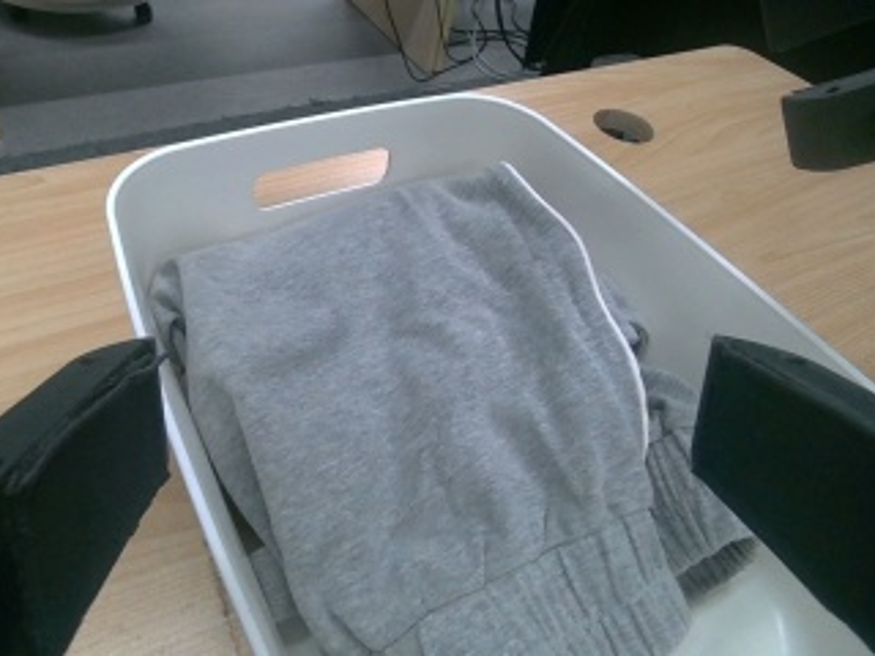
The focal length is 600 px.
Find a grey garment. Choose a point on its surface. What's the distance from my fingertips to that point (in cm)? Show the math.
Where the fingertips would meet: at (415, 367), depth ≈ 11.4 cm
Grey garment: at (416, 403), depth ≈ 22.4 cm
Ahead = object depth - fingertip depth = 22.4 - 11.4 = 11.0 cm
Right of the fingertips ≈ 1.0 cm
Down from the fingertips ≈ 2.1 cm
Total distance = √(ahead² + right² + down²) = √(11.0² + 1.0² + 2.1²) = 11.2 cm
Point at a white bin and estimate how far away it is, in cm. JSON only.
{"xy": [181, 206], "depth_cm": 24.7}
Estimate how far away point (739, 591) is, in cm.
23.9
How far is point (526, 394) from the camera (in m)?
0.22
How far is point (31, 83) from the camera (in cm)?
147.7
